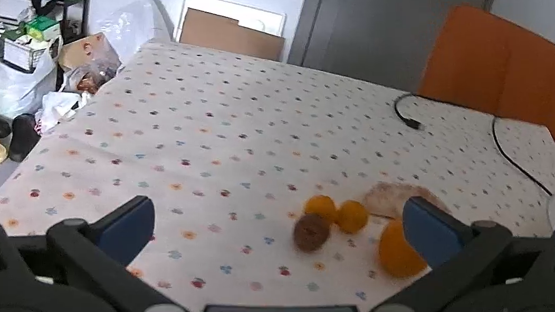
From this photo, how wide is the brown wrinkled fruit near column 311, row 232?
~27 mm
